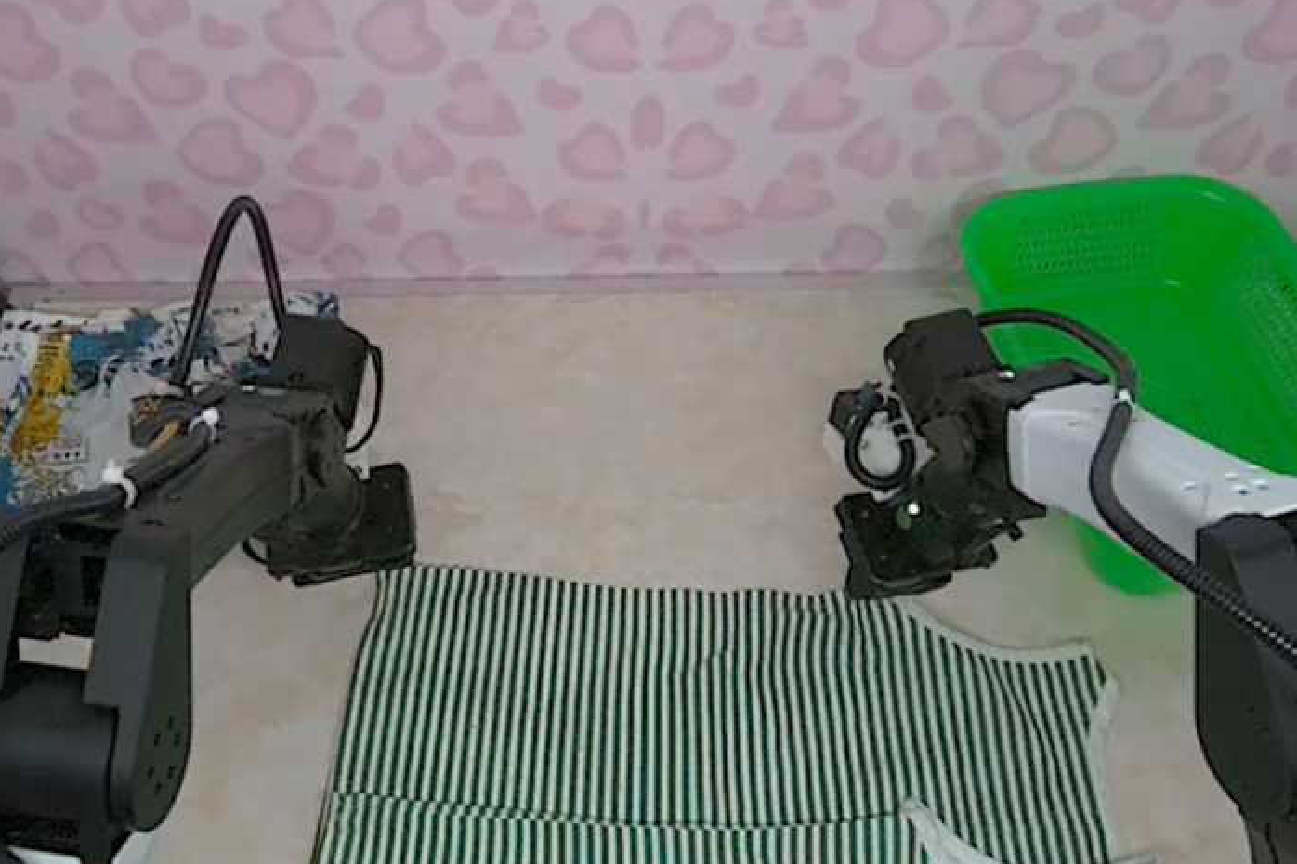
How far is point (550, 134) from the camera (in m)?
1.147
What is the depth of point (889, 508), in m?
0.922
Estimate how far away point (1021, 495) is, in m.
0.764
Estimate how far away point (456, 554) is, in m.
1.056
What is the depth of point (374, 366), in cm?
90.2
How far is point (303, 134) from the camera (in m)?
1.145
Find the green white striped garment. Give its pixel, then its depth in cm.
(777, 777), 93.4 cm
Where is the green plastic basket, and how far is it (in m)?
(1193, 279), 1.208 m
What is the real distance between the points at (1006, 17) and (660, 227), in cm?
33.2
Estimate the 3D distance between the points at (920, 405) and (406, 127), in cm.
50.0
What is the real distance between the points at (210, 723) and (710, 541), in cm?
38.8
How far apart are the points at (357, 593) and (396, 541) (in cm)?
11.9
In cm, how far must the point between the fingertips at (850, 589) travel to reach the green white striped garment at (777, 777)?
15.3
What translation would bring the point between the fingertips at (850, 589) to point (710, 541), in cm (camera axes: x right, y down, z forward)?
-9.6, -3.0, 5.0
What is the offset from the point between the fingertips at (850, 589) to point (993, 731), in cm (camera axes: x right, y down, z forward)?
8.5, 8.8, -6.2
